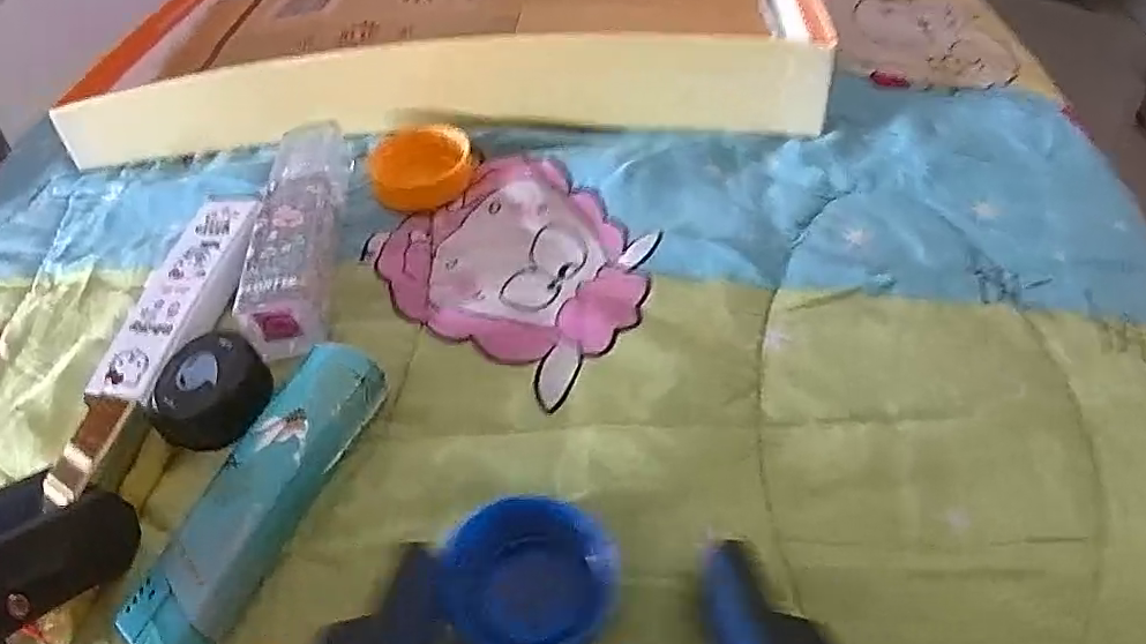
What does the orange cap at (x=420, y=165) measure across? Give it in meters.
~0.032 meters

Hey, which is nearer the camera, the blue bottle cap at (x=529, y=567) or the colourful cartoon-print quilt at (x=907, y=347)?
The blue bottle cap

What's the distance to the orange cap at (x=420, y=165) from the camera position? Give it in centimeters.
~20.4 centimeters

